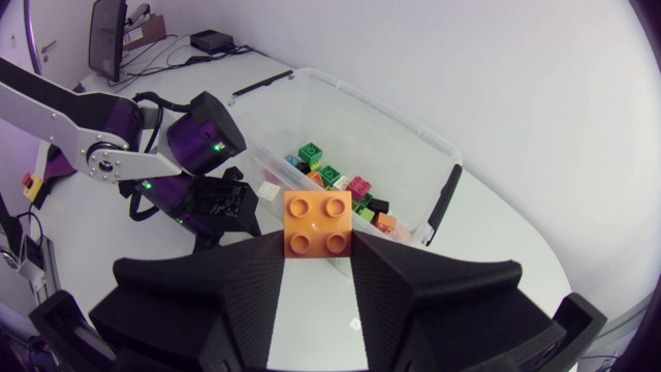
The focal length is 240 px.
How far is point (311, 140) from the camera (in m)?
0.431
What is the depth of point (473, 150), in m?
0.495
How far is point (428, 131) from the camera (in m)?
0.286
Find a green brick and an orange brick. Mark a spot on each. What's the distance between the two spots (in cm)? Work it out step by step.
Green brick: pixel (308, 151), depth ~ 42.4 cm
Orange brick: pixel (317, 210), depth ~ 10.3 cm
Difference in the image plane ~ 6.1 cm
Depth difference = 42.4 - 10.3 = 32.1 cm
Total distance = sqrt(difference in the image plane**2 + depth difference**2) = sqrt(6.1**2 + 32.1**2) = 32.7 cm
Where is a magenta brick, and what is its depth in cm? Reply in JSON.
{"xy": [358, 186], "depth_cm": 38.2}
